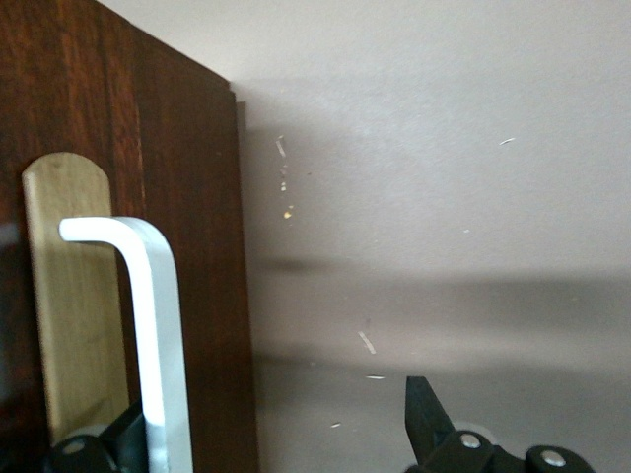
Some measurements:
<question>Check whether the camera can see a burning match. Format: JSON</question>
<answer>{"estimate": false}</answer>
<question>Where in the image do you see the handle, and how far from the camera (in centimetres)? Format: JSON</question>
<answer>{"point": [159, 336], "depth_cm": 11}</answer>
